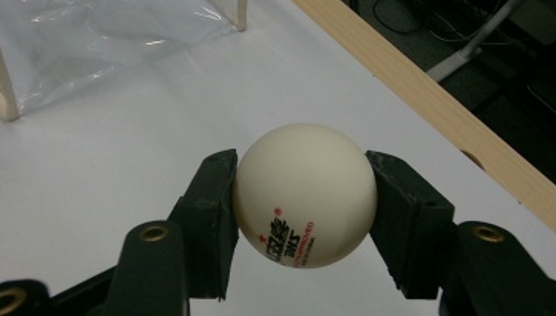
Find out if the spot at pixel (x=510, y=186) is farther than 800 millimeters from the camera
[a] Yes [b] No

[b] No

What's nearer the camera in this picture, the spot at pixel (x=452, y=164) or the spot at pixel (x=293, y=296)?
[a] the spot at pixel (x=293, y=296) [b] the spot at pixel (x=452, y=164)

[a] the spot at pixel (x=293, y=296)

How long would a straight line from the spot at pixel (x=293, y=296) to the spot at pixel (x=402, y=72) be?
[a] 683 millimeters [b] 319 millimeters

[b] 319 millimeters

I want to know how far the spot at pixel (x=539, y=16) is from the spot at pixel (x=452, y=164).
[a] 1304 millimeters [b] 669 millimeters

[a] 1304 millimeters

